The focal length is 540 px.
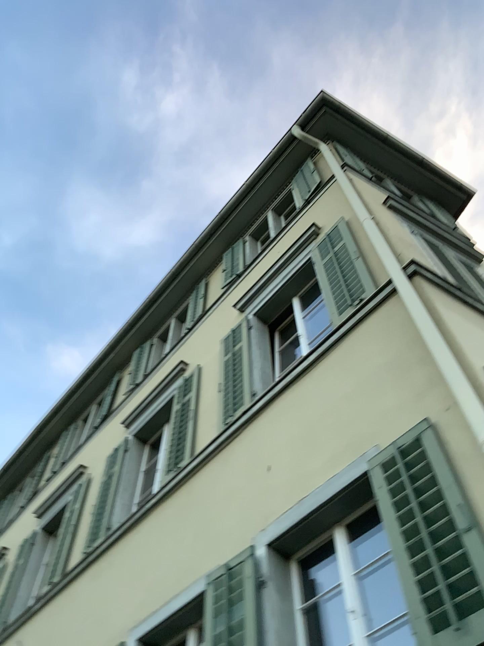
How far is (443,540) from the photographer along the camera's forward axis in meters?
2.50

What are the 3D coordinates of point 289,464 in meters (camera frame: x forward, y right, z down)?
(3.97, 0.36, 1.08)

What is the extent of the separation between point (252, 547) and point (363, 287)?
2269 millimetres

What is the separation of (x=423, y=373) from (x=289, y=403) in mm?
1367

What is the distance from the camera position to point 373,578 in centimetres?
392

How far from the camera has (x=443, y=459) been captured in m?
2.82

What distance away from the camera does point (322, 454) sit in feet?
12.3

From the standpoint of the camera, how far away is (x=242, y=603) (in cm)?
336

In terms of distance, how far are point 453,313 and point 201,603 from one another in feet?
9.17

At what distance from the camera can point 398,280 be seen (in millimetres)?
4094

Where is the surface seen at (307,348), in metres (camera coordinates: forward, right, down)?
(4.73, 0.59, 0.27)

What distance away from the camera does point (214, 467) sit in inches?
194

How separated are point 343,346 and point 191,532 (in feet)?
6.52

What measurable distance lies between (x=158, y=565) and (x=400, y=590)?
2.45 meters

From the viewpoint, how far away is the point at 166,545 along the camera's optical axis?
4523 millimetres

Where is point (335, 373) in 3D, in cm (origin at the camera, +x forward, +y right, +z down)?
(420, 74, 44)

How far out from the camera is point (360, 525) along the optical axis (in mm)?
3734
